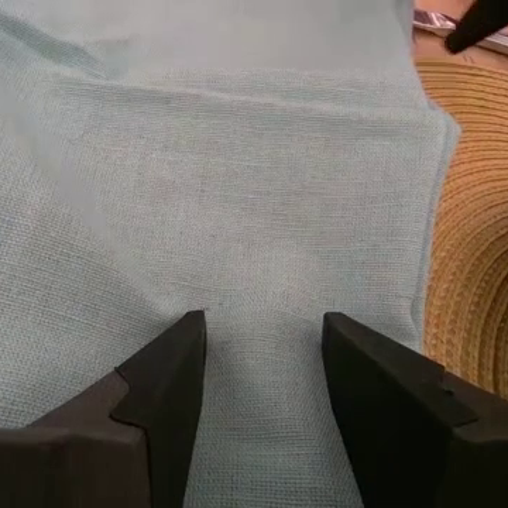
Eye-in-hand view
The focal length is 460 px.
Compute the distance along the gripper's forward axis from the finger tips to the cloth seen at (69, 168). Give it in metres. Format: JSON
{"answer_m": 0.030}
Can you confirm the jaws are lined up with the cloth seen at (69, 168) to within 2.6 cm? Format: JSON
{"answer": false}
